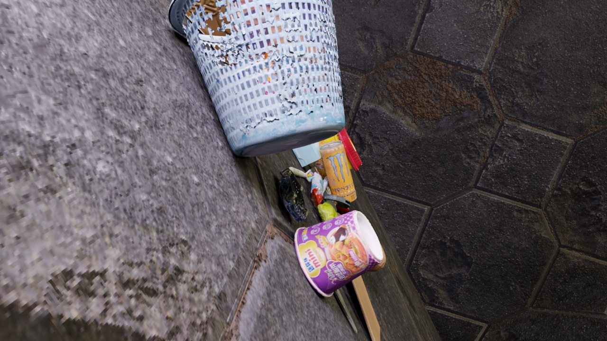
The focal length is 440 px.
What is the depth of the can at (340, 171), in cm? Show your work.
Endpoints: (333, 141), (350, 201)
Actual size ≈ 14.9 cm
Size in pixels = sqrt((350 - 333)^2 + (201 - 141)^2) = 62 px
Depth = focal length * actual size / size in pixels = 440 * 14.9 / 62 = 105.7 cm
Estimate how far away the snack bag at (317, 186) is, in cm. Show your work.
Endpoints: (315, 170), (317, 206)
Actual size ≈ 7.8 cm
Size in pixels = sqrt((317 - 315)^2 + (206 - 170)^2) = 36 px
Depth = focal length * actual size / size in pixels = 440 * 7.8 / 36 = 95.3 cm
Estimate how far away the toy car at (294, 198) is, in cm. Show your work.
Endpoints: (285, 168), (298, 222)
Actual size ≈ 8.8 cm
Size in pixels = sqrt((298 - 285)^2 + (222 - 168)^2) = 56 px
Depth = focal length * actual size / size in pixels = 440 * 8.8 / 56 = 69.1 cm
